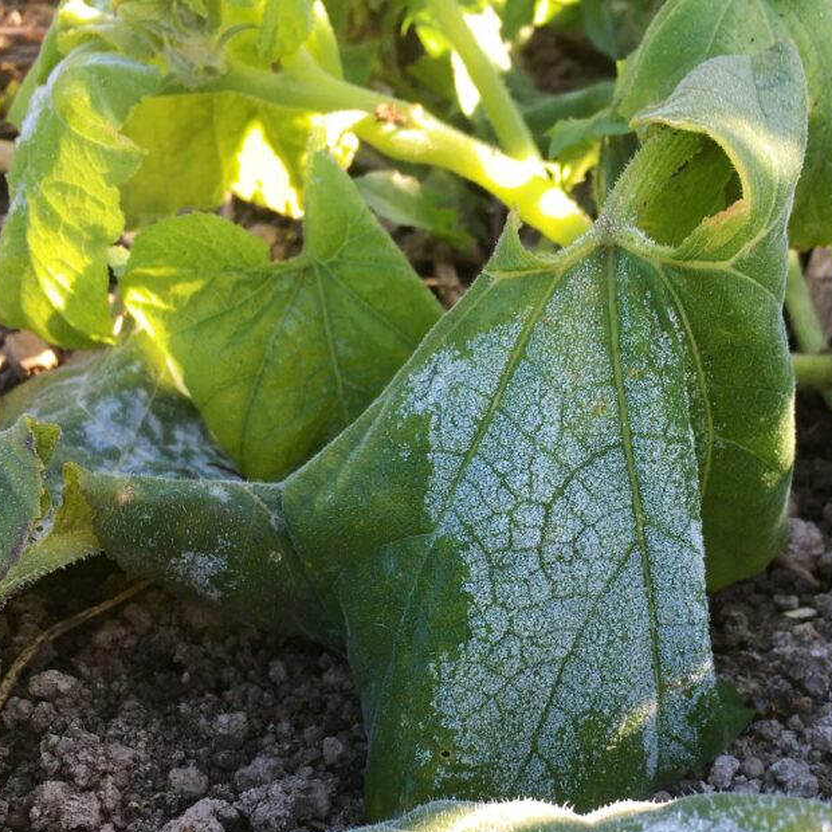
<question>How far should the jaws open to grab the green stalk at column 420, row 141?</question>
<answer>0.010 m</answer>
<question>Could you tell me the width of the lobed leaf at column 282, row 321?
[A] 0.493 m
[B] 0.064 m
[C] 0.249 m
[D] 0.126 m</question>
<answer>B</answer>
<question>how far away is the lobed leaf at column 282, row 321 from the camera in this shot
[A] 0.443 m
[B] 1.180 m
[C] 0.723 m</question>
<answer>A</answer>
